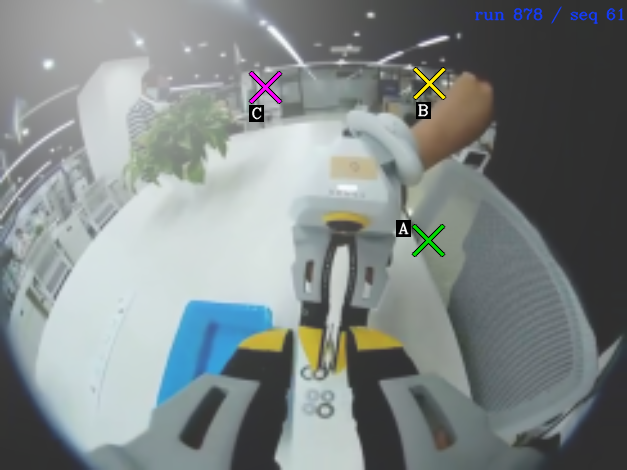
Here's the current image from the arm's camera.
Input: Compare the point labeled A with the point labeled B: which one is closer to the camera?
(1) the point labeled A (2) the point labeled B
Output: 1
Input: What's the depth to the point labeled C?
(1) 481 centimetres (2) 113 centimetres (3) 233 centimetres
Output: 1
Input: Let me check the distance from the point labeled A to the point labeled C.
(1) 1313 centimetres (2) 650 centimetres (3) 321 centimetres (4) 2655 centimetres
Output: 2
